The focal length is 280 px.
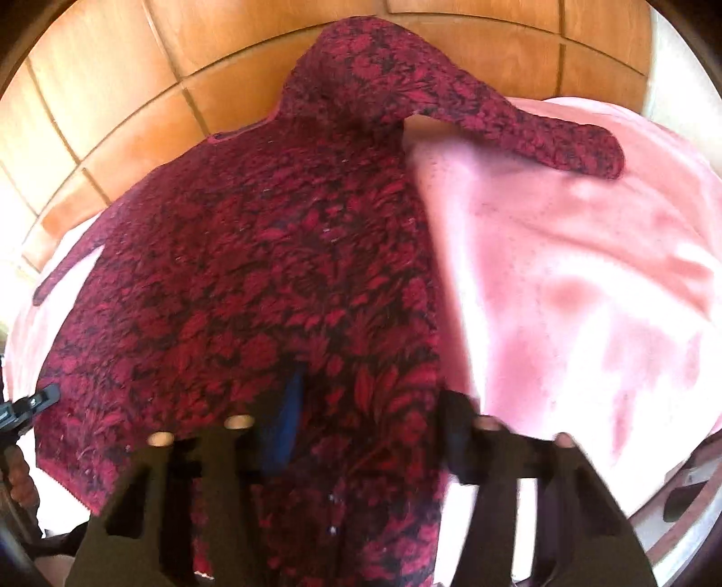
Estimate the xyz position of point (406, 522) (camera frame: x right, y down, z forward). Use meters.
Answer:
(0.016, 0.077, 0.076)

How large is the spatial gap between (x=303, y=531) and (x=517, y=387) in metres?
0.106

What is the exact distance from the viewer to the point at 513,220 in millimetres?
154

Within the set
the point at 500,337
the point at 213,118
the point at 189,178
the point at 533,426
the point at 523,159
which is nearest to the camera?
the point at 533,426

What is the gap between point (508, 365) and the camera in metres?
0.108

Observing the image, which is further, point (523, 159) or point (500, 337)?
point (523, 159)

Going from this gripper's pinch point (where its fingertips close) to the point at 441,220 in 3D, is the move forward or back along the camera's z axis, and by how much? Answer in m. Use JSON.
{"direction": "forward", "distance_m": 0.028}

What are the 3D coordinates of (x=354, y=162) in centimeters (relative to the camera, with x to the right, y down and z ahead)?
(-0.6, -11.7, 21.2)

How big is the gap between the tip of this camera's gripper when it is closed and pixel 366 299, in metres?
0.038

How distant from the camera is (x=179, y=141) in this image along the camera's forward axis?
0.426 metres

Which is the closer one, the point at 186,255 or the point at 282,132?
the point at 186,255

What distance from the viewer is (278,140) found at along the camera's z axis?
27.7 cm

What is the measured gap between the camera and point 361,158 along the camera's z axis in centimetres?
21.3

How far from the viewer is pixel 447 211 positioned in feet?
0.532

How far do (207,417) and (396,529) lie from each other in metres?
0.100

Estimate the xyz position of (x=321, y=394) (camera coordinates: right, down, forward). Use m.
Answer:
(-0.017, 0.039, 0.114)

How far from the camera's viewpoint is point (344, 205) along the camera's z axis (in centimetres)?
18.1

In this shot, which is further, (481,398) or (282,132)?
(282,132)

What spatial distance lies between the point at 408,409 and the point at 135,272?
10.04 inches

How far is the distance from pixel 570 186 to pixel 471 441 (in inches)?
8.15

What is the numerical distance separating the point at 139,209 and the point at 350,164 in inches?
11.66

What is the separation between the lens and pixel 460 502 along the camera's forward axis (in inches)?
3.17

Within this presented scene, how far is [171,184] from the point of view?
28.0 centimetres

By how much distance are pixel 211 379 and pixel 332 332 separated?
0.230 ft

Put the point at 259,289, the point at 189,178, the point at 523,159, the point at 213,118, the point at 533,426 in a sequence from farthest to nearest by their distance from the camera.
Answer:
the point at 213,118
the point at 189,178
the point at 523,159
the point at 259,289
the point at 533,426

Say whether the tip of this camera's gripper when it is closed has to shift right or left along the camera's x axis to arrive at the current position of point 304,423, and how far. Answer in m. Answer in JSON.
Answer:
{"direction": "left", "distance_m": 0.025}

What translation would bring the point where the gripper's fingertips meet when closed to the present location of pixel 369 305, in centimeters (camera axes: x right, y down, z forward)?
(0.2, -3.5, 0.3)
